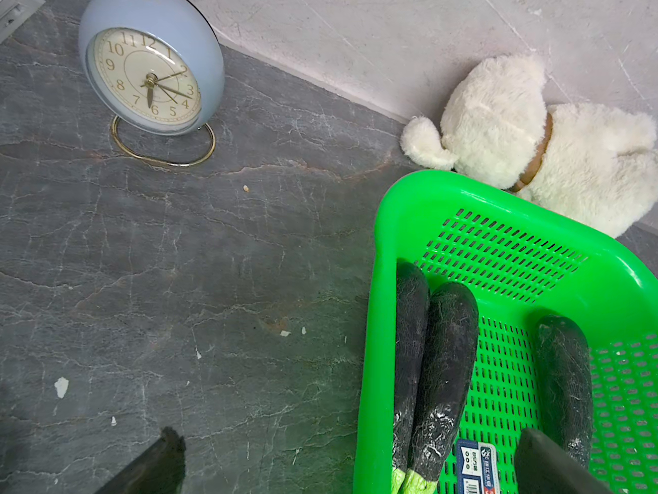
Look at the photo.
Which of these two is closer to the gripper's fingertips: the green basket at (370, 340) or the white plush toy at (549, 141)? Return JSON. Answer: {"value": "green basket"}
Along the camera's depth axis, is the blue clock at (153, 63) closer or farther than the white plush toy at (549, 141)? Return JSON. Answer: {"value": "closer"}
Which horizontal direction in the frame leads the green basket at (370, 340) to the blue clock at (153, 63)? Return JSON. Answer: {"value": "left"}
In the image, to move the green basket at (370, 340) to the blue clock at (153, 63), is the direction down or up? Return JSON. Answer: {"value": "up"}
